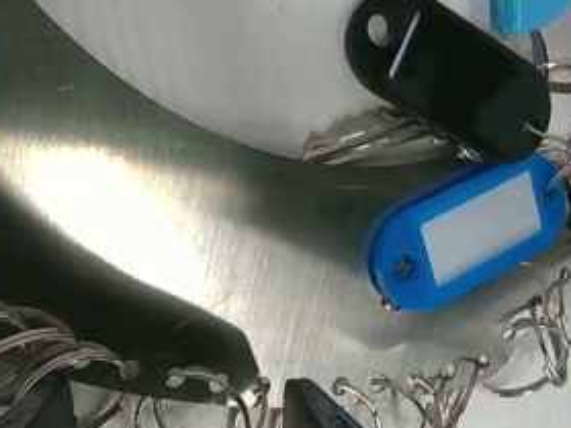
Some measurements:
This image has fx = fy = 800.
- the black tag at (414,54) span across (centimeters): 2.1
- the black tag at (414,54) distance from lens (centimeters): 15.6
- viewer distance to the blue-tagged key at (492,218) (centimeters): 16.8
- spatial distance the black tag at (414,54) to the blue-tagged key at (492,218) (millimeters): 39
